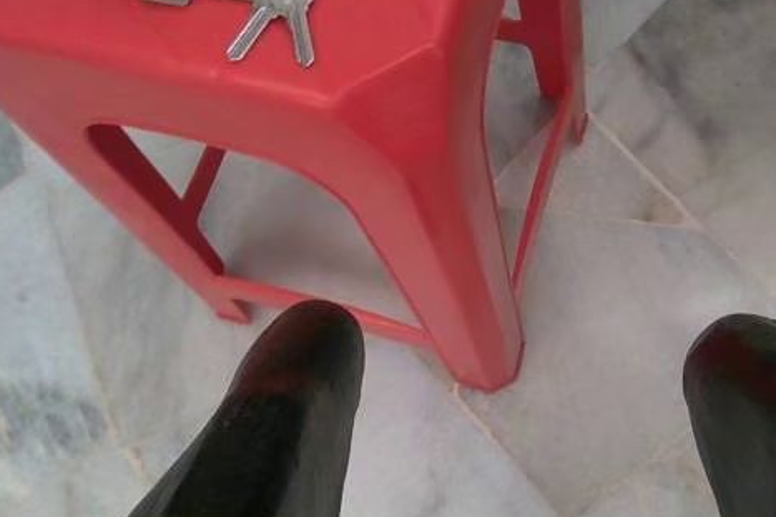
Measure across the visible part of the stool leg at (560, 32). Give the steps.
Physical span ≈ 5.2 cm
Endpoints: (526, 34), (583, 31)
Span in the image = √((583 − 526)² + (34 − 31)²) = 57 px
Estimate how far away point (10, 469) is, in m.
0.700
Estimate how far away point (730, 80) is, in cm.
73.5
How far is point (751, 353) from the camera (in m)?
0.088
